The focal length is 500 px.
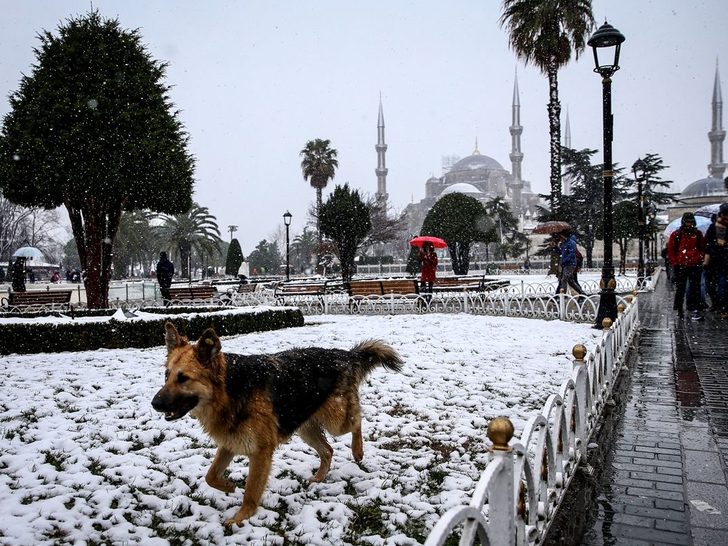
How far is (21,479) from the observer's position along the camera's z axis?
11.7 feet

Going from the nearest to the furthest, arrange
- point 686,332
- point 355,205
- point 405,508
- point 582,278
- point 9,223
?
point 405,508 → point 686,332 → point 355,205 → point 582,278 → point 9,223

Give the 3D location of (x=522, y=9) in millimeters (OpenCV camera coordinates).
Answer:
(7052, -11672, 21977)

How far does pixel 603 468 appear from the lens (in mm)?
3517

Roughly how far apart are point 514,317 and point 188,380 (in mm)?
11327

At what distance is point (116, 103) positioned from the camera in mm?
13599

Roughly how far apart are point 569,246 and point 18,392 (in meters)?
11.2

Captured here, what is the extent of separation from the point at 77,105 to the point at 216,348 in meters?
13.3

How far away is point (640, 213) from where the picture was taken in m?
23.5

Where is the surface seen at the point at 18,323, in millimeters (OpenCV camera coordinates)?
(-6500, 952, 9542)

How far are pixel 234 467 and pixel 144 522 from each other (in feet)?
2.85

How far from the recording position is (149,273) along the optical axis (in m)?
71.3

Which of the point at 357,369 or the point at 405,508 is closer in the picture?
the point at 405,508

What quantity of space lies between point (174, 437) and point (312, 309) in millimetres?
13033

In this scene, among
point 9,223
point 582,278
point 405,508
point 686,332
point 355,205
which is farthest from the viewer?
point 9,223

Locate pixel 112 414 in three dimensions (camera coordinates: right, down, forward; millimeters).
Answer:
(-2546, 1431, 5115)

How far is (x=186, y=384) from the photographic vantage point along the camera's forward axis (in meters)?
2.68

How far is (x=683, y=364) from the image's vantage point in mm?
6474

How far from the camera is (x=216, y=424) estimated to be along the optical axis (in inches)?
114

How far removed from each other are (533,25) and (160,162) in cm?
1641

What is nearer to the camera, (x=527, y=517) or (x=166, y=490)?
(x=527, y=517)

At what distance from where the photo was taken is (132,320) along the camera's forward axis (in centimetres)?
998

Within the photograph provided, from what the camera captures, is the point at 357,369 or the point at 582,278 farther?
the point at 582,278
